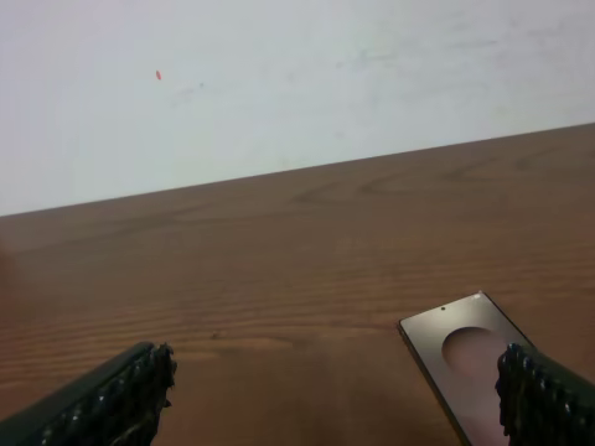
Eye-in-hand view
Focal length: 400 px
How far back from the lens is the spot at pixel column 427, row 22? -> 0.515 m.
How far from the camera would you say the spot at pixel column 258, row 259 is? -> 0.431 m.
Estimate depth: the pale wall at column 308, row 74. -> 0.552 m.
Estimate depth: the spot at pixel column 510, row 20. -> 0.510 m.
